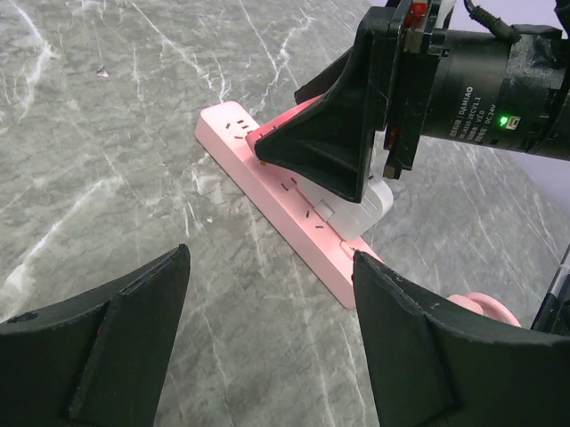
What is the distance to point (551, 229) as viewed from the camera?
1.768 feet

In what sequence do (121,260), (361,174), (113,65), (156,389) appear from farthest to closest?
1. (113,65)
2. (121,260)
3. (361,174)
4. (156,389)

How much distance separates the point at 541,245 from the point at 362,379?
0.404 metres

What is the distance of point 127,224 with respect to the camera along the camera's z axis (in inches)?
9.20

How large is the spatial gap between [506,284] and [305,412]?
307 mm

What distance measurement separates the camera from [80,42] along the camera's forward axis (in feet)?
0.979

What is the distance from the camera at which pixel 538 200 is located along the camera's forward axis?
574mm

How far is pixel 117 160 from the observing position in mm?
255

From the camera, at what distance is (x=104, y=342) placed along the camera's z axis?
81mm

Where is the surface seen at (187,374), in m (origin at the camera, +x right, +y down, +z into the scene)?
(-0.056, 0.093, 0.203)

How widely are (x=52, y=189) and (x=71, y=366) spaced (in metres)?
0.193

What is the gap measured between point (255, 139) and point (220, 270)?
0.096 metres

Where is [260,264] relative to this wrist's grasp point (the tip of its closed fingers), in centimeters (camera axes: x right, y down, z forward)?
(-1.2, 1.9, 11.5)

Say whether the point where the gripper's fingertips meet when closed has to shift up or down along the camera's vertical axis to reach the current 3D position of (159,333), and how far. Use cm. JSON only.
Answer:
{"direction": "down", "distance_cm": 2.2}

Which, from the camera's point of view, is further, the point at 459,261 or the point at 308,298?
the point at 459,261

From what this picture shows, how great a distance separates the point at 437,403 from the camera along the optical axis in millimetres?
68

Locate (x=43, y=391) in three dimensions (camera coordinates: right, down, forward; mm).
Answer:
(-44, 32, 63)

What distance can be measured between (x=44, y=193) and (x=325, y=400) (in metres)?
0.227

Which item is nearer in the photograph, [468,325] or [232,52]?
[468,325]

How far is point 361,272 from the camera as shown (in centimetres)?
13.3

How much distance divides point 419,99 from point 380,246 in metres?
0.190

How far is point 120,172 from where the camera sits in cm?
25.1

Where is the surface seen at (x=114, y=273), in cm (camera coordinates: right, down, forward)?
(-10.4, 3.6, 21.4)

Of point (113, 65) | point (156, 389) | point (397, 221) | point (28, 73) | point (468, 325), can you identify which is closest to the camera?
point (468, 325)

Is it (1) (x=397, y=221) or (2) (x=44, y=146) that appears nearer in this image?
(2) (x=44, y=146)

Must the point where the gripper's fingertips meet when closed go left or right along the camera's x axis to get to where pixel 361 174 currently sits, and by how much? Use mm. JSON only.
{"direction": "right", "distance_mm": 49}

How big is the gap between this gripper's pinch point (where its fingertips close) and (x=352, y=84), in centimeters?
9.0
